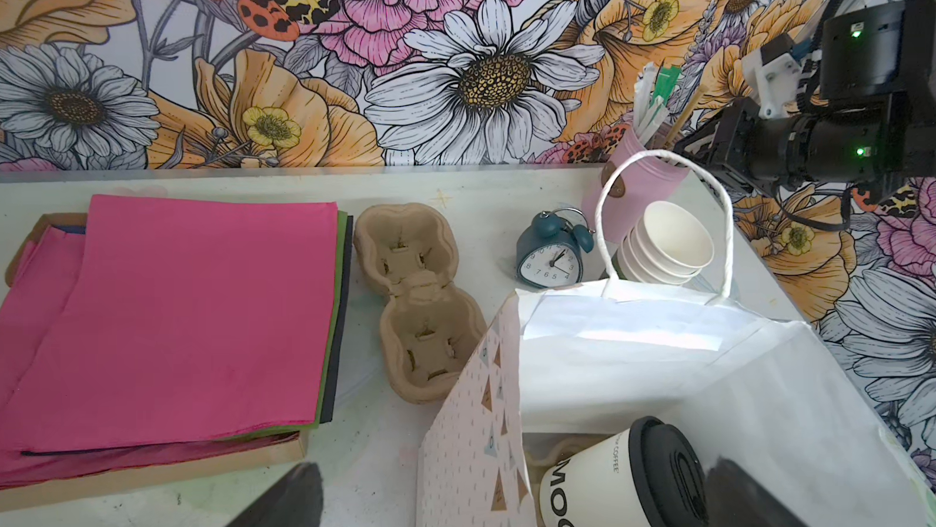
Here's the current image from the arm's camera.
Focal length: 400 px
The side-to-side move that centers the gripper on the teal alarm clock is 4.8 centimeters to the right.
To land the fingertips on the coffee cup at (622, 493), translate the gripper 7.9 centimeters to the right, 18.0 centimeters down and 12.3 centimeters forward.
